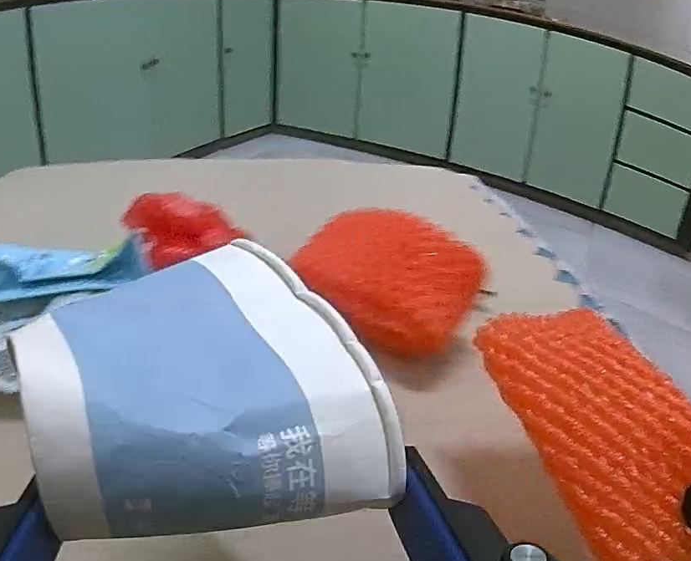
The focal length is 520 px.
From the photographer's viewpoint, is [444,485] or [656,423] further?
[444,485]

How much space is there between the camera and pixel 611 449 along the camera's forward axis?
153 millimetres

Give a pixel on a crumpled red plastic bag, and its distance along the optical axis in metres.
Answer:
[177, 227], 0.316 metres

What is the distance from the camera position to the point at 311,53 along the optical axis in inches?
90.87

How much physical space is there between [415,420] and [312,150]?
2249mm

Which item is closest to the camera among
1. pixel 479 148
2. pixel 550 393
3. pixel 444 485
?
pixel 550 393

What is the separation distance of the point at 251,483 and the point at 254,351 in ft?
0.090

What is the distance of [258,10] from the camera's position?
7.091ft

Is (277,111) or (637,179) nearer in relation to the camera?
(637,179)

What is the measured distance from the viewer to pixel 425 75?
2.117 metres

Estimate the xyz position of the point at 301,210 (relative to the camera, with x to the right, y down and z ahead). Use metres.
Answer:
(-0.038, -0.063, 0.454)

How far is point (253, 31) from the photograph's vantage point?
2.188 meters

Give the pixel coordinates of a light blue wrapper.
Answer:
(48, 269)

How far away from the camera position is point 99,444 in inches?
2.97

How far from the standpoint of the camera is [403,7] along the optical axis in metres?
2.012

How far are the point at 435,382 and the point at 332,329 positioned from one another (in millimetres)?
178

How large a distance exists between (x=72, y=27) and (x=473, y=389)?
166.6cm

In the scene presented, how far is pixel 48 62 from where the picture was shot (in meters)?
1.315

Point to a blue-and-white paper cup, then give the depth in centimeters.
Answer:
(207, 395), 8.9 centimeters

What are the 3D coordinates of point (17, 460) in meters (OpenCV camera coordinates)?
(-0.145, 0.081, 0.186)
